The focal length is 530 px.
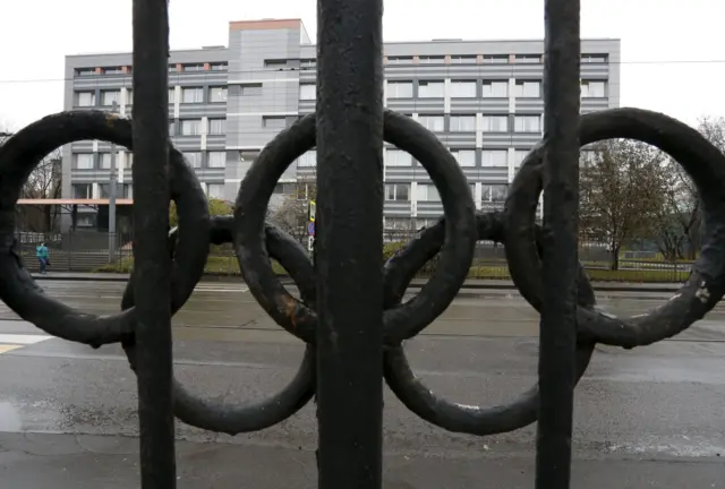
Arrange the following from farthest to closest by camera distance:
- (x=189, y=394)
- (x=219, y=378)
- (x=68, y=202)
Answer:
(x=68, y=202) > (x=219, y=378) > (x=189, y=394)

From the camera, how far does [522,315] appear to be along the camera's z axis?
41.2 feet

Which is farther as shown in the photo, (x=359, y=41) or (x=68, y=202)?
(x=68, y=202)

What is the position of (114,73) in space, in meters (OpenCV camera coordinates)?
(-25.53, -17.70, 54.44)

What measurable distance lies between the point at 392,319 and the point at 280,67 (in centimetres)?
5416

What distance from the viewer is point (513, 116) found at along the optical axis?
49781 mm

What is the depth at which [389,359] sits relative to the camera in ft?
4.04

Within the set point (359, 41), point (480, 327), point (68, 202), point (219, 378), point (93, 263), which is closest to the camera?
point (359, 41)

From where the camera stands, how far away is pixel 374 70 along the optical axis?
1.06m

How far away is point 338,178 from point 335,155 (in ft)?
0.15

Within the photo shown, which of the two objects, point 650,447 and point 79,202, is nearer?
point 650,447

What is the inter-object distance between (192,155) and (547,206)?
2269 inches

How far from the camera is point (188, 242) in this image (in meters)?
1.25

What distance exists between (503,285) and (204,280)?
12.8 meters

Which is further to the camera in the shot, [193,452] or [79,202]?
[79,202]

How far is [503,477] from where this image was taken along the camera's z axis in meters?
3.53

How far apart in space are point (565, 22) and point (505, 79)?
52661 mm

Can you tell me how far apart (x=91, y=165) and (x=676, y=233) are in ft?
183

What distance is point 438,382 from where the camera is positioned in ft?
20.3

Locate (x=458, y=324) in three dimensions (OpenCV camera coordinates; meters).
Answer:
(1.96, 1.63, 10.80)

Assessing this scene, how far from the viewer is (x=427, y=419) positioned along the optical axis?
1307mm

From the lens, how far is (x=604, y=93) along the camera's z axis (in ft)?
158

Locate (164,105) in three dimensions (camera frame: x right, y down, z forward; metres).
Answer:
(-0.42, -0.30, 1.13)
